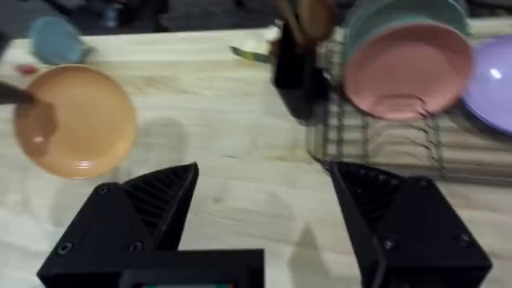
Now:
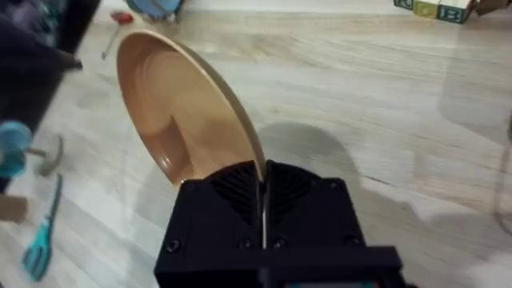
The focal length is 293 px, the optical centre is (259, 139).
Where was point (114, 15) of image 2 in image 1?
[17, 67]
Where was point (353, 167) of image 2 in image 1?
[216, 152]
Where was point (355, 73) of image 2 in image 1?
[214, 95]
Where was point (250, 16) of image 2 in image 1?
[142, 64]
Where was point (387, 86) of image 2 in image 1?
[233, 100]
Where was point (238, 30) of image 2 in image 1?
[133, 73]
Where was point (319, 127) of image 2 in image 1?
[194, 131]
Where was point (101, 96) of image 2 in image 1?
[5, 136]
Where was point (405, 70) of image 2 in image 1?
[242, 90]
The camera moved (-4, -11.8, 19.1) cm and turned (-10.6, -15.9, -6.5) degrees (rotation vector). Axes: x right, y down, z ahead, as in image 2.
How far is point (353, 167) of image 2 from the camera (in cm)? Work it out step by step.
Match in image 1: (216, 152)
Lens distortion: small
Corrected for the turn = (216, 152) rotated by (10.6, 15.9, 6.5) degrees = (300, 97)
Disparity in y = 97 - 167 = -70 px
Pixels from centre = 97 - 139 = -42 px
Depth = (focal length × move down - pixels from centre × move ahead) / disparity = (293 × (-11.8) - (-42) × 19.1) / (-70) = (-3457.4 - (-802.2)) / (-70) = -2655.2 / (-70) = 37.9 cm
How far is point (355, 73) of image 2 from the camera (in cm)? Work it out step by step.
Match in image 1: (214, 95)
Lens distortion: small
Corrected for the turn = (214, 95) rotated by (10.6, 15.9, 6.5) degrees = (304, 37)
Disparity in x = 304 - 355 = -51 px
Pixels from centre = 304 - 259 = 45 px
Depth = (focal length × move right - pixels from centre × move ahead) / disparity = (293 × (-4) - 45 × 19.1) / (-51) = (-1172 - 859.5) / (-51) = -2031.5 / (-51) = 39.8 cm
